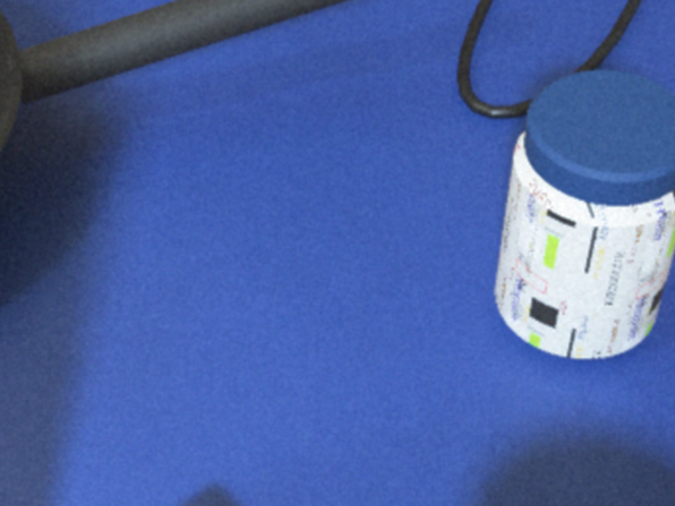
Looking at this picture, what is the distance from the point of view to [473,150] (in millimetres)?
602

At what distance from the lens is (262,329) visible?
0.53 m

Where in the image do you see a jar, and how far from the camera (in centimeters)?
(595, 213), 46.7 centimeters

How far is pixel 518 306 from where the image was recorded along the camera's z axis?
51.5cm

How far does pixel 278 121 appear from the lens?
61.4 cm

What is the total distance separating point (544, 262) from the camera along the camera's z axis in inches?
19.28

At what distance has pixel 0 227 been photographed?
1.861ft
